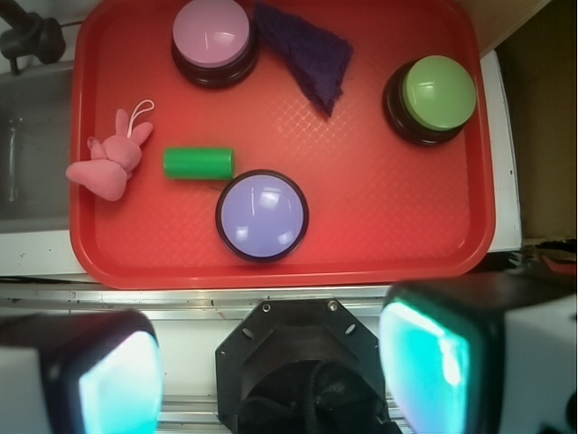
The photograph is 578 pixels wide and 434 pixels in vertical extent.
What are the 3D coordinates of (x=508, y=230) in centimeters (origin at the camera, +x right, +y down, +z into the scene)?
(24.3, 0.9, 29.4)

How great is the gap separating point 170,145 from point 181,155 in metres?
0.04

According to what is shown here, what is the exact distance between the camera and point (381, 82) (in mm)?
297

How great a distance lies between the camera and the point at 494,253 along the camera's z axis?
0.967ft

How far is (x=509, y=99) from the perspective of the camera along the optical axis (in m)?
0.30

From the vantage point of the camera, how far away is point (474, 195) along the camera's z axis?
292mm

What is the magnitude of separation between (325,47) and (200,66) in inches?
4.75

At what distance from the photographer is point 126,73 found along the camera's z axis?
288 mm

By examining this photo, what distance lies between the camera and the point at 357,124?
294 mm

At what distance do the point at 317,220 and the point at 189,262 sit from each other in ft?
0.42

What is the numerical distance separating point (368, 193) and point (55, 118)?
0.33 meters

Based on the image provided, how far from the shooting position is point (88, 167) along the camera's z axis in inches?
9.50

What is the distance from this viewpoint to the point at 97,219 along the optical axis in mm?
283

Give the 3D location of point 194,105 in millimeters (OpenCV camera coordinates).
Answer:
(-78, -114, 289)

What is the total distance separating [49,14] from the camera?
11.25 inches

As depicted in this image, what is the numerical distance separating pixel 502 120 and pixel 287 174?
9.46 inches

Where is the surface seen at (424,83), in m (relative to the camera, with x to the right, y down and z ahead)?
(0.141, -0.129, 0.271)

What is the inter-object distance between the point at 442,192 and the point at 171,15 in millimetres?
331
